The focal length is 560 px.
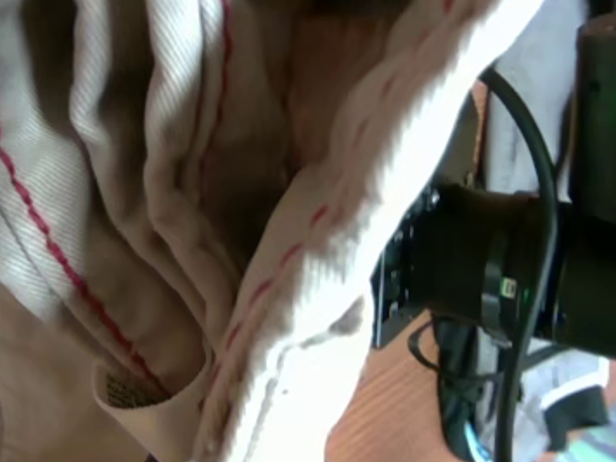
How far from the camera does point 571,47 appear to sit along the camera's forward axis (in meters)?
0.498

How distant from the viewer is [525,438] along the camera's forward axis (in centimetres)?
53.0

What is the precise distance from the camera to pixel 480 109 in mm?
446

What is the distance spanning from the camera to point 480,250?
22.9 cm

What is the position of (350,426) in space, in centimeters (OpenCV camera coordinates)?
(3.1, 14.8, 42.9)

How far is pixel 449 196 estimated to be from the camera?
246mm

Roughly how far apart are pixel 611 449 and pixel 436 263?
0.896 meters

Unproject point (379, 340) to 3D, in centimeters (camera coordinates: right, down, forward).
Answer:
(2.9, 4.6, 24.0)

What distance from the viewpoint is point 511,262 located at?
223 mm

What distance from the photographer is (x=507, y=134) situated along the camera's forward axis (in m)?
0.455

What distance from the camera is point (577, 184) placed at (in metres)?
0.205

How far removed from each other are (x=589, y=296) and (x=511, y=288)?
2.6 centimetres

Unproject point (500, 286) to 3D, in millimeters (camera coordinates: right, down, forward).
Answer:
(73, 21, 225)

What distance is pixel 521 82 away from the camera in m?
0.458
